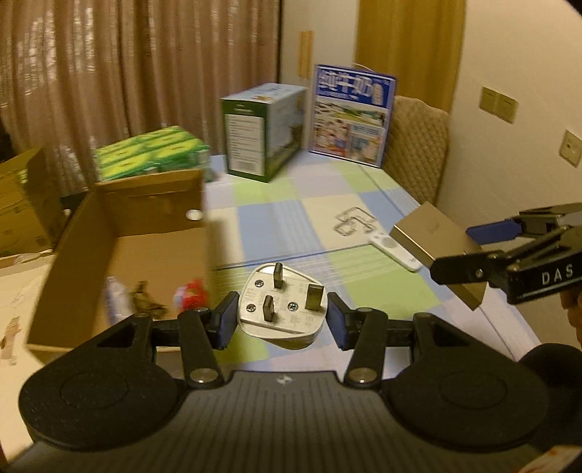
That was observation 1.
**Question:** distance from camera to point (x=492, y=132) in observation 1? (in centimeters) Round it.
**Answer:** 74

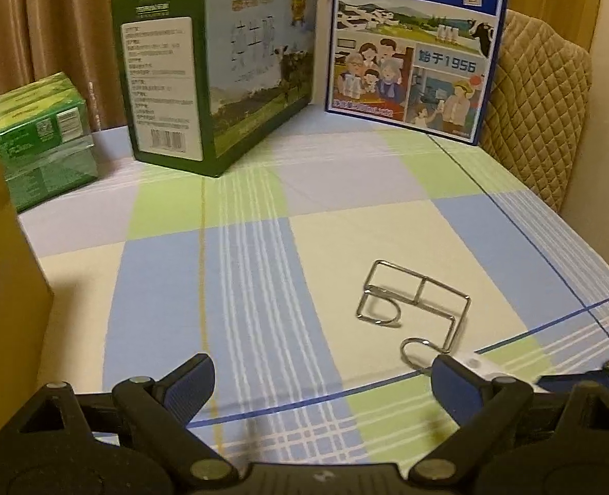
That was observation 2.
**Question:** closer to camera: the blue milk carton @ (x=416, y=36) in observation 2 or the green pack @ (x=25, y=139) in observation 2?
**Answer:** green pack

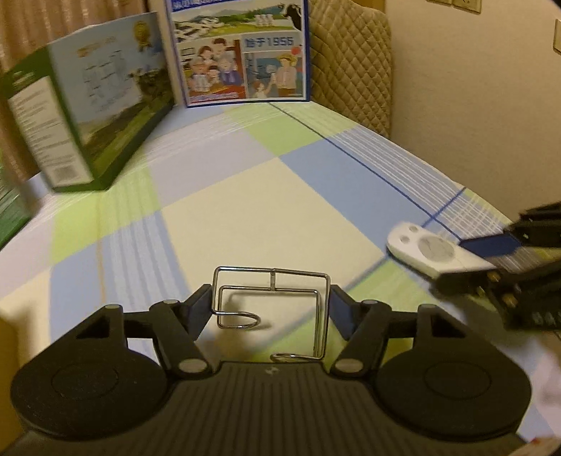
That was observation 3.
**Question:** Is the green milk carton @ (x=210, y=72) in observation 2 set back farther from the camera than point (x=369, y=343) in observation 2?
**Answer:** Yes.

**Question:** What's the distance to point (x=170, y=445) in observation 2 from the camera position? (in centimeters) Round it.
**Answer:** 7

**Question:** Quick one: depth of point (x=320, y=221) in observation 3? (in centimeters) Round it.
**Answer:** 24

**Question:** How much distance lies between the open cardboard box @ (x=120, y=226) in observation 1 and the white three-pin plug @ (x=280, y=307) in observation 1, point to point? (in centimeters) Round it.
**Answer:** 46

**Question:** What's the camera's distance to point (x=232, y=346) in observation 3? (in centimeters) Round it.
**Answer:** 16

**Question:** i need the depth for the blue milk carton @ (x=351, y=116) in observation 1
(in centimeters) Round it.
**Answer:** 71

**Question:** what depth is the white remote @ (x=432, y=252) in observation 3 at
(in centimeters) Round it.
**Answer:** 18

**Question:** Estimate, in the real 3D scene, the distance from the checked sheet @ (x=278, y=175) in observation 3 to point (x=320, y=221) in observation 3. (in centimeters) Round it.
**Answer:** 8

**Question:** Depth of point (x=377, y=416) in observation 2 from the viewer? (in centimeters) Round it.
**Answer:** 20

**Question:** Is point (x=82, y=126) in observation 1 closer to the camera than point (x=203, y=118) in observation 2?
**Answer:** No.

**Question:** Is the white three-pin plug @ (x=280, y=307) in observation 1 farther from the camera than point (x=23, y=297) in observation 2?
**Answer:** No.

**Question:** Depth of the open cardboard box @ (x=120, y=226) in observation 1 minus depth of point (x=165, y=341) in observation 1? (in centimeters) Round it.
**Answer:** 38

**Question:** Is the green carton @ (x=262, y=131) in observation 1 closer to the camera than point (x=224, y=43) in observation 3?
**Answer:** No.

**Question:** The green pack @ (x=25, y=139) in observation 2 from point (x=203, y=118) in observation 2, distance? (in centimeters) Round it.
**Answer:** 19

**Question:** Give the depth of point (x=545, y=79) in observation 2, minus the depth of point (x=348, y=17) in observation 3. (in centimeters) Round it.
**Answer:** 10

